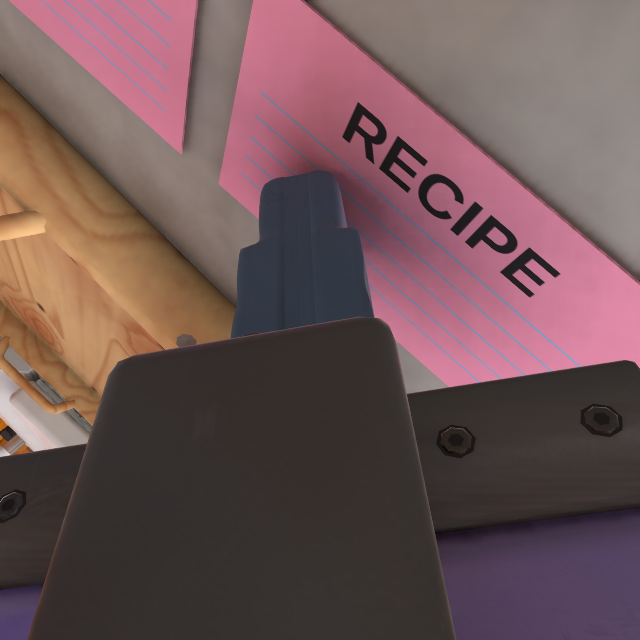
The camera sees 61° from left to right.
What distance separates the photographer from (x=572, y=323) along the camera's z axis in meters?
0.128

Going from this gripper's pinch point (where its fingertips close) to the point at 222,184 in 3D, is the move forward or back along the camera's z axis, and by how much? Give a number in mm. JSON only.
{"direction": "forward", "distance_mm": 27}

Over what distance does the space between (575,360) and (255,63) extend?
11.0cm

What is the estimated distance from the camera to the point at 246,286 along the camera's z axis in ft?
0.377

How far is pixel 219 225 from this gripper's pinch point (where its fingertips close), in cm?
6.2

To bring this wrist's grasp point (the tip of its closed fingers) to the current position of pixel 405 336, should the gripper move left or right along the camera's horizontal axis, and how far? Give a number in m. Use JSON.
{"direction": "right", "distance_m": 0.031}

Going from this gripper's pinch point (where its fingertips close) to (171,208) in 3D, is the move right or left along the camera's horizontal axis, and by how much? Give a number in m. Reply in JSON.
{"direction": "left", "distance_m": 0.057}

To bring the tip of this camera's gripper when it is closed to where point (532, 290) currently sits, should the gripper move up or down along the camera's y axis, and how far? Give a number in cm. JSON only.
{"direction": "down", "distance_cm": 2.2}

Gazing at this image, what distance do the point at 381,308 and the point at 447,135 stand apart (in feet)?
0.220

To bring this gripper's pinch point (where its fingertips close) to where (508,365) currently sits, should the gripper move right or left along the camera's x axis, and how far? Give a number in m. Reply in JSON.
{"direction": "right", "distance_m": 0.056}

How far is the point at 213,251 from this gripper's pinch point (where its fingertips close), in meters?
0.079

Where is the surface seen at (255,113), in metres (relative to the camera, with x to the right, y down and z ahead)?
(-0.018, -0.057, 0.150)

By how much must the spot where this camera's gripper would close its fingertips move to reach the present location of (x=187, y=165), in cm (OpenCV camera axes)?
(-4.3, -2.5, 3.7)

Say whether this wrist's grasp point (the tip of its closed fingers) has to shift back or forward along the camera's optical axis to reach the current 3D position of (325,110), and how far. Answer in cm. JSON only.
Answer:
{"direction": "back", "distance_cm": 2.2}

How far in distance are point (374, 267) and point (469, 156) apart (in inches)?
2.02

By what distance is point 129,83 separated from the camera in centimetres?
17.8

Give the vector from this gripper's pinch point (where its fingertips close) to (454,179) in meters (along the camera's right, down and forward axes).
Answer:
(0.034, -0.002, -0.033)

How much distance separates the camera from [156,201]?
0.226 metres

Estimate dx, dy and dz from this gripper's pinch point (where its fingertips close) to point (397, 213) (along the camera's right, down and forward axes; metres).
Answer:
(0.024, 0.002, -0.015)

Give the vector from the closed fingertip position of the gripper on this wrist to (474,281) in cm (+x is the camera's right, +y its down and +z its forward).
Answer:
(4.3, 2.0, -1.6)
